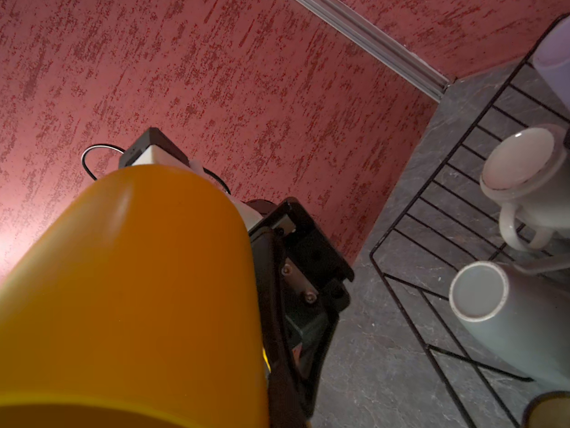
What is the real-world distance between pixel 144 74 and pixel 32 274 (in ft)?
2.25

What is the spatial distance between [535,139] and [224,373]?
0.39 metres

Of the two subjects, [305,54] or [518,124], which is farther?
[305,54]

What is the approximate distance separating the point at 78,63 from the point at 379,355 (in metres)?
0.79

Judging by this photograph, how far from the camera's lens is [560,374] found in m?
0.28

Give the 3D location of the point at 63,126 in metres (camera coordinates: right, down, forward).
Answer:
(-0.478, -0.176, 0.609)

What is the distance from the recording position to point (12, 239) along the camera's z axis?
615 mm

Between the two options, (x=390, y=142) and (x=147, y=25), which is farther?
(x=390, y=142)

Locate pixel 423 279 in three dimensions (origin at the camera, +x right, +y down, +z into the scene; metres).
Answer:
(0.217, 0.098, 0.528)

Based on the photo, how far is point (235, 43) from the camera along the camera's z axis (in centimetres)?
66.9

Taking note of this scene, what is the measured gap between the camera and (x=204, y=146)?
683 millimetres

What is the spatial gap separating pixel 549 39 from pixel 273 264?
0.34 meters

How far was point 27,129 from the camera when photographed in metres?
0.59

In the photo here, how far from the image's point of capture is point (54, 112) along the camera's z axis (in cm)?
60.1

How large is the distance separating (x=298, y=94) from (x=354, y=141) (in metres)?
0.17

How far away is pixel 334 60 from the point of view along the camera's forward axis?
2.376 feet

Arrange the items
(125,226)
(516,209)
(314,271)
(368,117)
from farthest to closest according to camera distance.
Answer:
1. (368,117)
2. (516,209)
3. (314,271)
4. (125,226)

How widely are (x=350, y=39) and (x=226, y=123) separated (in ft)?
1.11

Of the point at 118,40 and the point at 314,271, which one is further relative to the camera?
the point at 118,40

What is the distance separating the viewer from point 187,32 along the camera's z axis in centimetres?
64.2

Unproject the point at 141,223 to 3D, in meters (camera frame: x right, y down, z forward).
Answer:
(-0.041, 0.002, 0.084)

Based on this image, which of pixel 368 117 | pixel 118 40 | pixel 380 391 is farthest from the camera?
pixel 368 117

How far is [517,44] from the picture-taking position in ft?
1.90
